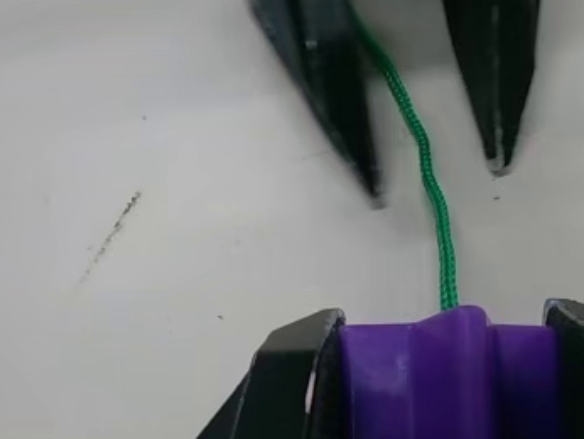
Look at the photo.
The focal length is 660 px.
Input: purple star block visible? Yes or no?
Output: Yes.
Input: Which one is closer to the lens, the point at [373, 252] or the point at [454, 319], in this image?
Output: The point at [454, 319].
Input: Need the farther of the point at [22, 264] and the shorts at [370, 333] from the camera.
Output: Not found.
